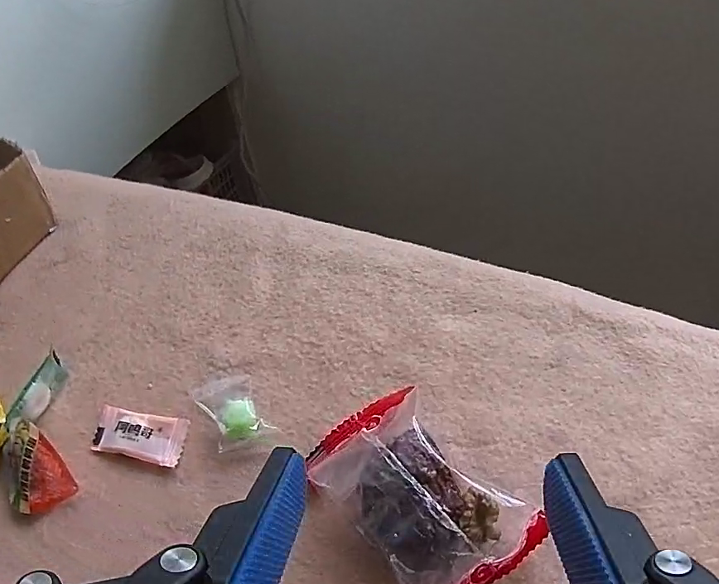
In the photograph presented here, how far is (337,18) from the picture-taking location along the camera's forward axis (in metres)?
0.623

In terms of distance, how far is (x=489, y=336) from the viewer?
21.3 centimetres

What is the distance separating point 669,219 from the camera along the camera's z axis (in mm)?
589

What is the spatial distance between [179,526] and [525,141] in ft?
1.982

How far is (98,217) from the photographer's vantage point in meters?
0.317

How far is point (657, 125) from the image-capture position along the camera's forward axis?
51.3 cm

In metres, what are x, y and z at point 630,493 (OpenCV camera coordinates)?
(0.098, 0.073, 0.156)

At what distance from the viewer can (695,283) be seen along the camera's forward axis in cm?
63.2

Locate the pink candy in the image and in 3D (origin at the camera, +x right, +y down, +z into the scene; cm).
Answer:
(141, 434), at (-9.4, 5.8, 19.6)

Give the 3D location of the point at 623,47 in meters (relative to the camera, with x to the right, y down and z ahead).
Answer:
(0.286, -0.284, 0.473)

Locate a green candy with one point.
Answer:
[238, 422]

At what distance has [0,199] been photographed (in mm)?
274

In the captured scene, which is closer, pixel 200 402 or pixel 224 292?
pixel 200 402

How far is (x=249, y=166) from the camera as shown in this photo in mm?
909

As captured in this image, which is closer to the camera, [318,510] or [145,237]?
[318,510]

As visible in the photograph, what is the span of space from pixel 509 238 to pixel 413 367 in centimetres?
59.0

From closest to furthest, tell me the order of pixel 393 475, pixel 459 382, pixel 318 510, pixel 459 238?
pixel 393 475, pixel 318 510, pixel 459 382, pixel 459 238

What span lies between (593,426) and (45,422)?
0.251 m
